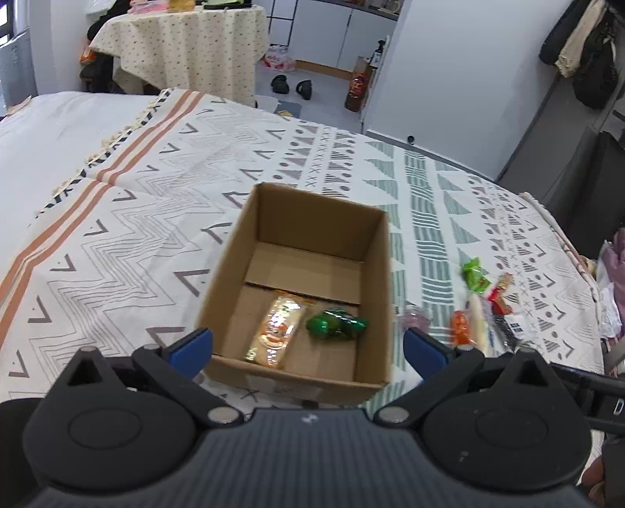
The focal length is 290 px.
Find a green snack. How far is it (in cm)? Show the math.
Position in the image: (335, 323)
Endpoints: (337, 307), (337, 338)
Apparent size = 338 - 307 = 31 px
Physical size ≈ 3.3 cm
Depth = focal length · physical size / apparent size = 290 · 3.3 / 31 = 30.9 cm
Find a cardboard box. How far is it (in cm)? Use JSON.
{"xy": [317, 247], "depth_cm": 37.5}
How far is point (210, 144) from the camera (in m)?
0.538
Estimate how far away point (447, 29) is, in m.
0.979
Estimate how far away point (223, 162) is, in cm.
50.1
